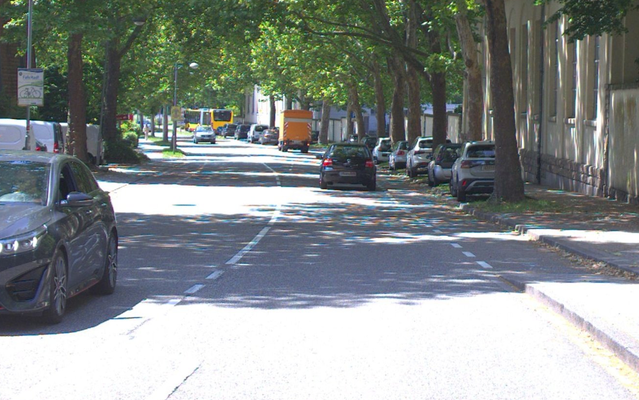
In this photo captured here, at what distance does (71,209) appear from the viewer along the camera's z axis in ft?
48.0

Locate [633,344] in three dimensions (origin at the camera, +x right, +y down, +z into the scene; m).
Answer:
(2.30, 1.05, 12.23)

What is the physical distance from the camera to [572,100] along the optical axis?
52.0 meters

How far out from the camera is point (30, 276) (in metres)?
13.8

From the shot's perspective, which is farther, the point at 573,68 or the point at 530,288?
the point at 573,68

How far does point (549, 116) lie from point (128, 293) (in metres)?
41.8

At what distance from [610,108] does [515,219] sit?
14.0 m

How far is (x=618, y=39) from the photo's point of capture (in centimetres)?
4447

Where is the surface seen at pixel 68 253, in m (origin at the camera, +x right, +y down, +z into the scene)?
(-2.09, 0.44, 14.00)

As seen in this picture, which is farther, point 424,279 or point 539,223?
point 539,223

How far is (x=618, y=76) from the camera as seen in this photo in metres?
44.4

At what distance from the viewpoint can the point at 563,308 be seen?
50.4ft

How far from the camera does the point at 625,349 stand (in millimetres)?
12113

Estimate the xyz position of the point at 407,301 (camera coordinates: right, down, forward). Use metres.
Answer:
(0.86, 0.99, 16.44)

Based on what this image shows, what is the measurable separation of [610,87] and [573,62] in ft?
22.5

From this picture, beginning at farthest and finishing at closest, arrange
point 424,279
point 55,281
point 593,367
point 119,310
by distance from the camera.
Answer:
point 424,279 → point 119,310 → point 55,281 → point 593,367

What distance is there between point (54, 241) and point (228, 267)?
6484 mm

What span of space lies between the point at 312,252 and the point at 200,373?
11990mm

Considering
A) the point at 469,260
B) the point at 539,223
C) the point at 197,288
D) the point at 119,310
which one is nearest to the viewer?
the point at 119,310

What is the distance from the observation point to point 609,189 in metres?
44.8

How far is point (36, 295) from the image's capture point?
13781 mm

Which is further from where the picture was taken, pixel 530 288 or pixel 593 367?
pixel 530 288

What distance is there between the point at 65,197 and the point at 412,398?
21.3 feet
